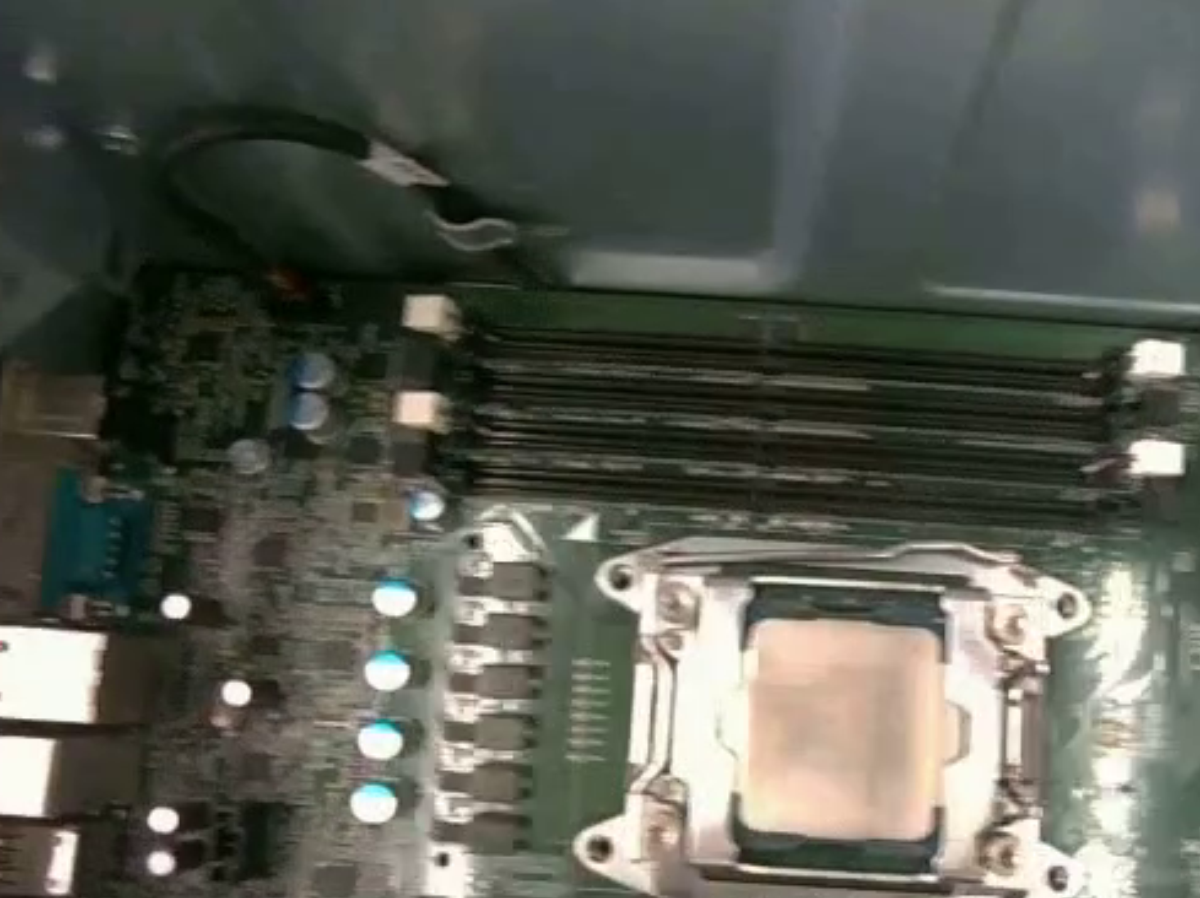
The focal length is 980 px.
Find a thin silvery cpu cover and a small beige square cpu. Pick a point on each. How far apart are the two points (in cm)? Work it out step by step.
Thin silvery cpu cover: pixel (676, 710), depth ~ 19.7 cm
Small beige square cpu: pixel (840, 729), depth ~ 19.5 cm
Offset in the image plane ~ 3.3 cm
Depth offset = 19.7 - 19.5 = 0.2 cm
Distance = sqrt(offset in the image plane**2 + depth offset**2) = sqrt(3.3**2 + 0.2**2) = 3.3 cm
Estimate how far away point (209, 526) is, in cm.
20.5
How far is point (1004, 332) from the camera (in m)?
0.211
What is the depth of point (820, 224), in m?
0.183
